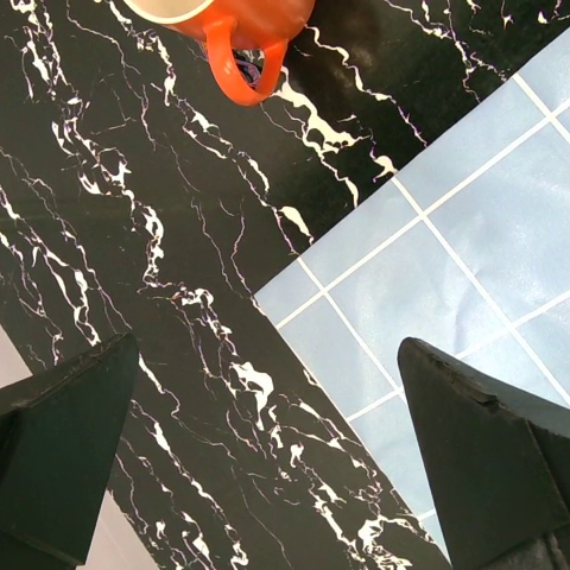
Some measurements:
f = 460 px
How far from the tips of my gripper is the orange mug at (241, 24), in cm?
17.2 centimetres
